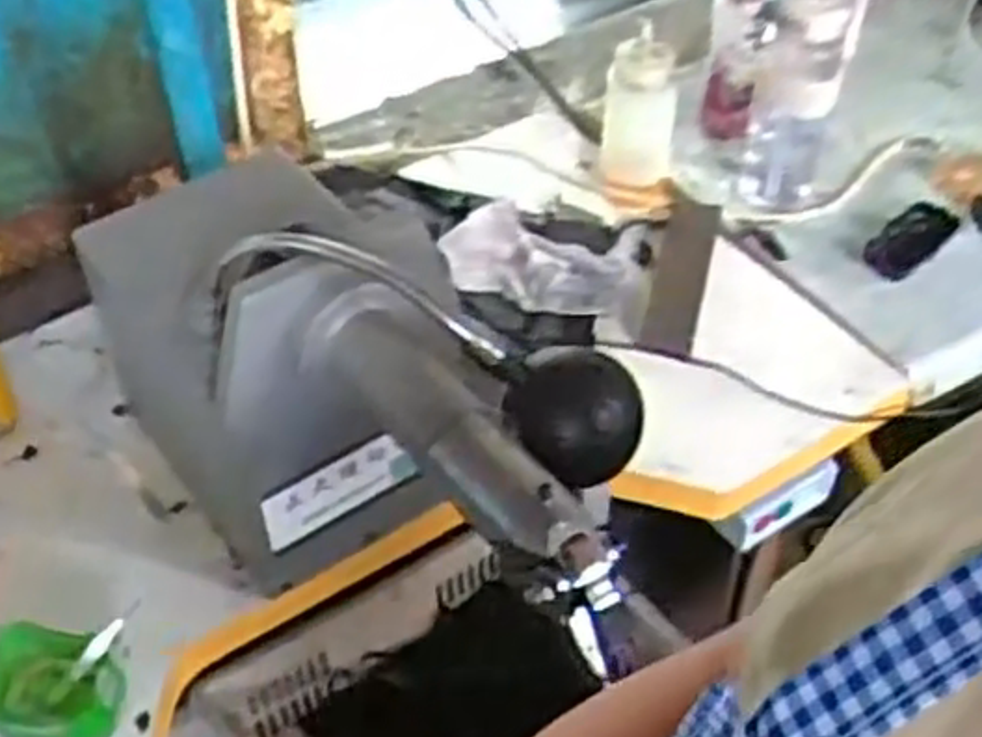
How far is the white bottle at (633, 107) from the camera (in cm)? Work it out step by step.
Edge pixels: (644, 18), (632, 219)
True size ≈ 19.8 cm
Apparent size = √((644 − 632)² + (219 − 18)²) = 201 px
Focal length ≈ 1210 px
Depth = focal length × true size / apparent size = 1210 × 19.8 / 201 = 119.2 cm
